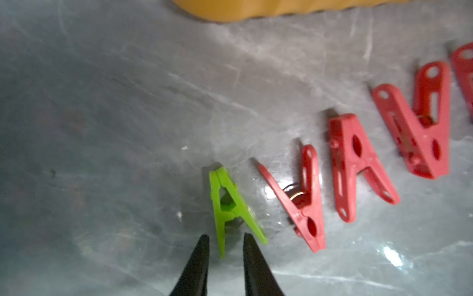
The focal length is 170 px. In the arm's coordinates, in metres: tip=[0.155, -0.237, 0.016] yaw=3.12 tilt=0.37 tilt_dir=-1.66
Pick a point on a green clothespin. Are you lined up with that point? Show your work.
Green clothespin: at (225, 212)
Spot straight below the gripper: (228, 235)
Offset right in the picture: about -0.001 m
Offset up in the picture: about 0.017 m
Picture right, in the arm's axes = (cos(yaw), sin(yaw)) = (cos(3.12), sin(3.12)) = (-1.000, 0.022)
Picture up, in the arm's axes = (-sin(yaw), cos(yaw)) = (-0.022, -1.000)
Move = offset right * picture right + offset up * picture up = -0.001 * (-1.000, 0.022) + 0.017 * (-0.022, -1.000) = (0.001, -0.017) m
Goal = tip + move = (0.155, -0.237) + (0.001, -0.017) = (0.156, -0.254) m
Length of the move = sqrt(0.001^2 + (-0.017)^2) = 0.017 m
Lined up (within 0.02 m)? 0.017 < 0.02, so yes
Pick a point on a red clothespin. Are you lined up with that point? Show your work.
Red clothespin: at (355, 158)
Spot straight below the gripper: (228, 235)
Offset right in the picture: about 0.065 m
Offset up in the picture: about 0.046 m
Picture right, in the arm's axes = (cos(yaw), sin(yaw)) = (cos(3.12), sin(3.12)) = (-1.000, 0.022)
Picture up, in the arm's axes = (-sin(yaw), cos(yaw)) = (-0.022, -1.000)
Move = offset right * picture right + offset up * picture up = 0.065 * (-1.000, 0.022) + 0.046 * (-0.022, -1.000) = (-0.066, -0.045) m
Goal = tip + move = (0.155, -0.237) + (-0.066, -0.045) = (0.089, -0.282) m
Length of the move = sqrt((-0.066)^2 + (-0.045)^2) = 0.080 m
Lined up (within 0.02 m)? 0.080 >= 0.02, so no
